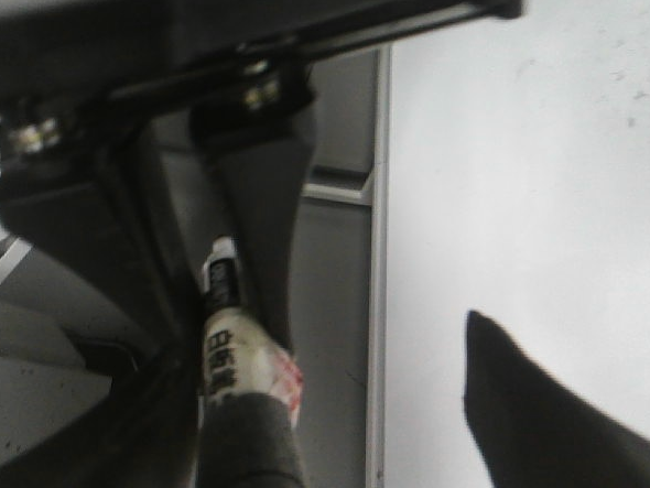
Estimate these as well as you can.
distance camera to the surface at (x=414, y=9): 9.6 centimeters.
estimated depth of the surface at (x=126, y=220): 10.9 centimeters.
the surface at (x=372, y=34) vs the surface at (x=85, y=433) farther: The surface at (x=372, y=34).
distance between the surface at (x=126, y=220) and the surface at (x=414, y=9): 6.8 centimeters.
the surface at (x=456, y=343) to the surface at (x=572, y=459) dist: 35.2 centimeters.
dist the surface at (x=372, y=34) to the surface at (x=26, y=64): 5.8 centimeters.
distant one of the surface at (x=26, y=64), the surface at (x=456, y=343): The surface at (x=456, y=343).
